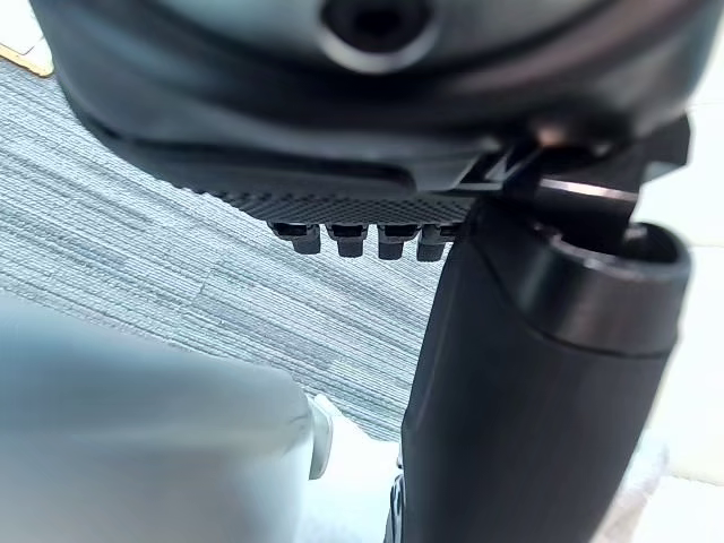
Can you tell if the surface at (181, 377) is more than 51 millimetres away from the camera? Yes or no?
Yes.
Tell me if the surface at (151, 484) is nearer to the camera than 140 millimetres. Yes or no?
Yes.
How far away from the viewer does the surface at (182, 344) sit?
464 millimetres.
need distance the surface at (182, 344) to the surface at (170, 320)
37 millimetres.
Let me know the depth of the surface at (170, 320).
464 millimetres.
Taking the surface at (34, 367) as the closer one, how much farther is the surface at (10, 284)?
321 millimetres.
